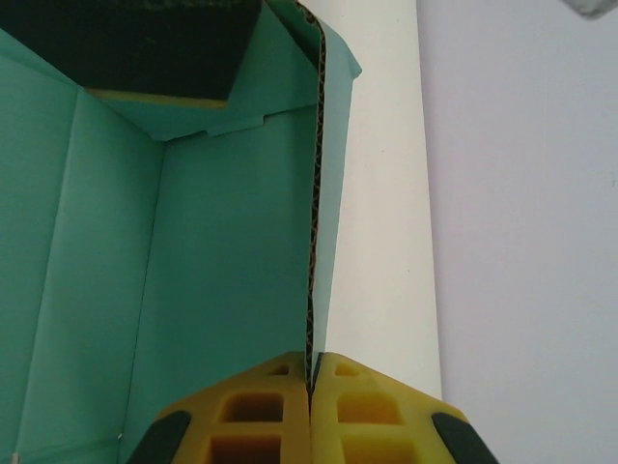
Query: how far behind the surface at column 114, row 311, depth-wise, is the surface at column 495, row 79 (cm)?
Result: 21.4
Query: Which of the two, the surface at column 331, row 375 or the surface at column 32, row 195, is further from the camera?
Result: surface at column 32, row 195
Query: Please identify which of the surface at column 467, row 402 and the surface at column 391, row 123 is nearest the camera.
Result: surface at column 391, row 123
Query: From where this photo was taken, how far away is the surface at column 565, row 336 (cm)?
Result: 40.8
